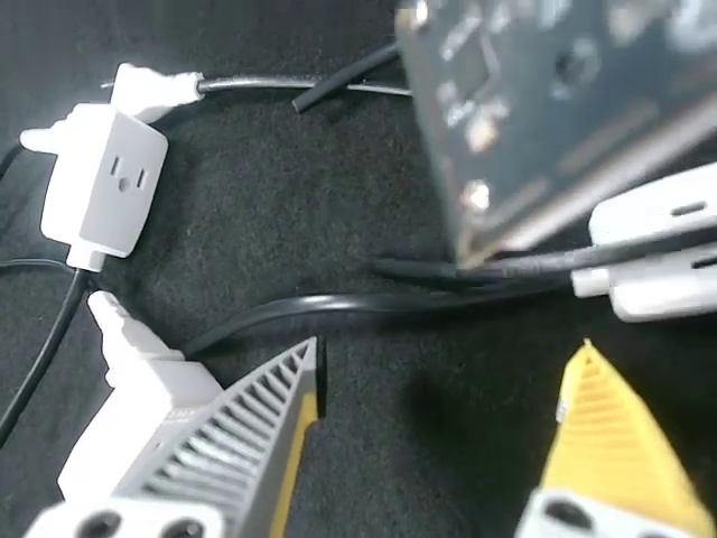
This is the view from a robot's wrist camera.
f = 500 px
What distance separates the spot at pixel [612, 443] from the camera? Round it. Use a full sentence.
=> The distance from the camera to the spot at pixel [612, 443] comes out to 9 centimetres.
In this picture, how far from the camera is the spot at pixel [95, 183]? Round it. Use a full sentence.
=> In camera coordinates, the spot at pixel [95, 183] has a depth of 18 centimetres.
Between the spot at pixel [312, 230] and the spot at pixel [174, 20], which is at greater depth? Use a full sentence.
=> Checking the spot at pixel [312, 230] against the spot at pixel [174, 20], the farther from the camera turns out to be the spot at pixel [174, 20].
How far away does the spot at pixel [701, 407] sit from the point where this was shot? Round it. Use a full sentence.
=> The estimated depth of the spot at pixel [701, 407] from the camera is 12 centimetres.
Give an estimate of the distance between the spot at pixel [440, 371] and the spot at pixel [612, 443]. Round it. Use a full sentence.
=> From the spot at pixel [440, 371] to the spot at pixel [612, 443] it is 6 centimetres.
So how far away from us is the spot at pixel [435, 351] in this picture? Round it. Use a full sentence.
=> In this image, the depth of the spot at pixel [435, 351] is roughly 15 centimetres.
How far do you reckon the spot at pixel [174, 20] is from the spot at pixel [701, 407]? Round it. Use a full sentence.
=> Measured point to point, the spot at pixel [174, 20] and the spot at pixel [701, 407] are 23 centimetres apart.
